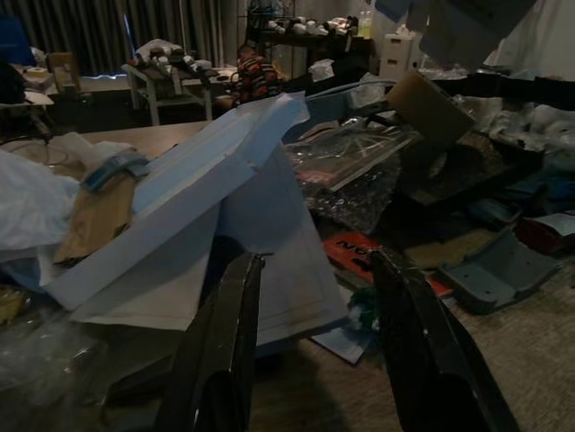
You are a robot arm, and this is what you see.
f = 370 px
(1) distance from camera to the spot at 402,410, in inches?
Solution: 3.2 inches
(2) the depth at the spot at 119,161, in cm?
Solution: 22.4 centimetres
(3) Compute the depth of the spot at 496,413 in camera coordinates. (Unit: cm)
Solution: 6.2 centimetres
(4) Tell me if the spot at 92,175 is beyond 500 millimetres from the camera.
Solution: no
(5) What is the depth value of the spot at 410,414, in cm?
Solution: 7.6 centimetres
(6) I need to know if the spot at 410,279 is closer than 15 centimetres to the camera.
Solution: yes
